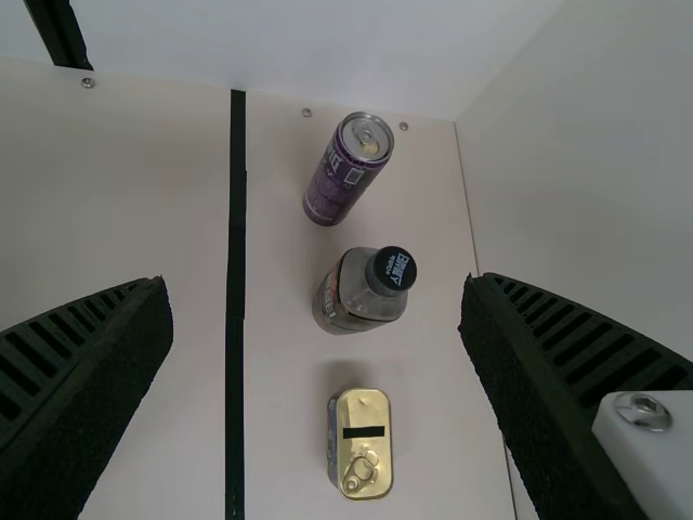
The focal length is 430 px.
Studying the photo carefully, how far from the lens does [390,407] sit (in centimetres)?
42.9

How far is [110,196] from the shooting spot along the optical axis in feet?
1.489

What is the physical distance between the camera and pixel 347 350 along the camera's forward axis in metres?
0.480

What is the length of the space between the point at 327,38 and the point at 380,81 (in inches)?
3.87

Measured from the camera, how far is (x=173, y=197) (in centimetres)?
47.4

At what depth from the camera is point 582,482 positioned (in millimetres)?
57

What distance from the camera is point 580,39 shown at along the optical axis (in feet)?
1.393

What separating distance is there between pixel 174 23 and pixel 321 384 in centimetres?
41.0

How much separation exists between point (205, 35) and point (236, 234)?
8.58 inches

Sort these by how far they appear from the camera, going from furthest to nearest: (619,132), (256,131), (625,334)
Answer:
(256,131), (619,132), (625,334)

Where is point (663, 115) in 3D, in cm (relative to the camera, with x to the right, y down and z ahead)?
(26.1, -11.9, 34.7)

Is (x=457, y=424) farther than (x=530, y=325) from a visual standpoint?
Yes

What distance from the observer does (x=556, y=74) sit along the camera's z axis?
454 millimetres

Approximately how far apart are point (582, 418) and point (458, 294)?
49.7 cm

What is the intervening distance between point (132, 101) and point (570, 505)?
1.846ft

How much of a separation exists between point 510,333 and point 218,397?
1.301 ft

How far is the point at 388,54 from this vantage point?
0.503 metres

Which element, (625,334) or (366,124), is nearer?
(625,334)

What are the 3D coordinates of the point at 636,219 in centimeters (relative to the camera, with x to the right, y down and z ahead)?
(25.2, -3.5, 36.7)

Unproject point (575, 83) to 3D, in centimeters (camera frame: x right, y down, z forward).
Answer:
(23.3, -17.9, 43.1)

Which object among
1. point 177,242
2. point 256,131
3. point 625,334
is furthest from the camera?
point 256,131

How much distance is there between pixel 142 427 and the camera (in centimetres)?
39.7
